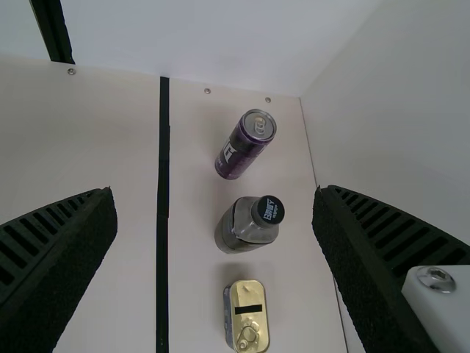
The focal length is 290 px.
**Question:** How wide is the purple energy-drink can, so I know how far to open the claw?
**Answer:** 5.1 centimeters

